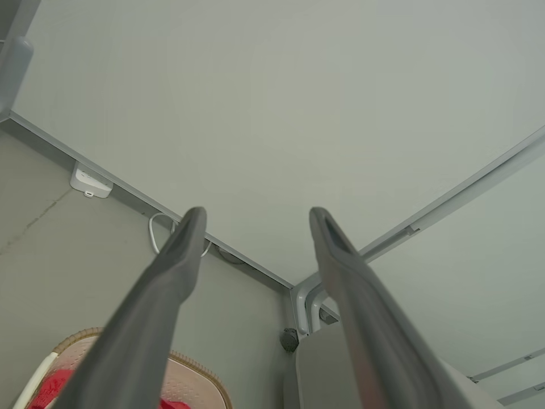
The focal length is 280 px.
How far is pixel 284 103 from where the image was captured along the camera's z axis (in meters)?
0.606

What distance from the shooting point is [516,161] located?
710 millimetres

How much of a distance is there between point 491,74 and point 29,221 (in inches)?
40.63

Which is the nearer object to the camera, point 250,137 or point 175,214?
point 250,137

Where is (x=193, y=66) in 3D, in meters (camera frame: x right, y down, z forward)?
(-0.161, -0.284, 0.554)

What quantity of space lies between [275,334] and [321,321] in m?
0.256

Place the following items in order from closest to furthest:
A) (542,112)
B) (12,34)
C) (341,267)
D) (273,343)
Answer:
(341,267) < (12,34) < (542,112) < (273,343)

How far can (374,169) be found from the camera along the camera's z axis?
2.339ft

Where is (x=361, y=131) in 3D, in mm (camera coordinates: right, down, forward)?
(210, -173, 652)

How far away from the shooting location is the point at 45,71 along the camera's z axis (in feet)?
1.784

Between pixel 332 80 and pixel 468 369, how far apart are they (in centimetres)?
160.4

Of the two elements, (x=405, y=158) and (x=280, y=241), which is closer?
(x=405, y=158)

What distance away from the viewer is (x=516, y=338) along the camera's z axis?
4.050 ft

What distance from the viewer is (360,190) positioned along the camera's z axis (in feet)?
2.459

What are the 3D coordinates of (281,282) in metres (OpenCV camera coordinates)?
(0.031, 0.265, 0.959)

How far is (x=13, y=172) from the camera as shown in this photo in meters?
0.587

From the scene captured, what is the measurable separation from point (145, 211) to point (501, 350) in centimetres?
167.8

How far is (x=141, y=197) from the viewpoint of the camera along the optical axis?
0.727m

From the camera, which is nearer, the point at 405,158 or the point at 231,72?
the point at 231,72

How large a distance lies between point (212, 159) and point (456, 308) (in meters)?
1.084

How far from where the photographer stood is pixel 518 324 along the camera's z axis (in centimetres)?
117.0

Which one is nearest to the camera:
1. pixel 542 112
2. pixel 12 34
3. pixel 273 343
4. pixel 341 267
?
pixel 341 267

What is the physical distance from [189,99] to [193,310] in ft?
1.701
